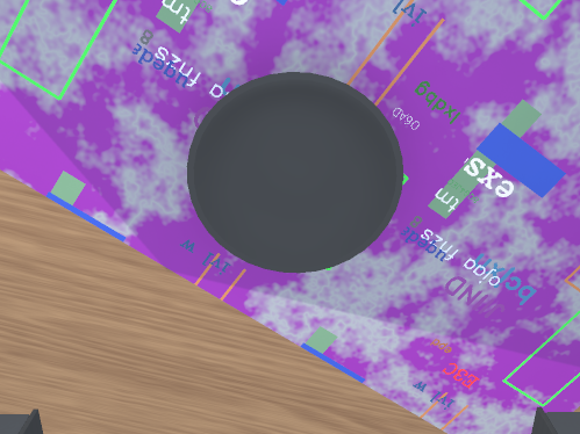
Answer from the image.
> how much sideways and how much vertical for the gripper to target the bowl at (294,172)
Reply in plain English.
Translate 0.3 cm to the right and 1.2 cm up.
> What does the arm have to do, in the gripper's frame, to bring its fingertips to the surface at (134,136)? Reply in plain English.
7.1 cm to the left, 2.8 cm up and 13.6 cm forward in the gripper frame.
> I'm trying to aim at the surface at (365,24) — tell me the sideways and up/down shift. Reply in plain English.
Move 3.3 cm to the right and 7.8 cm up.
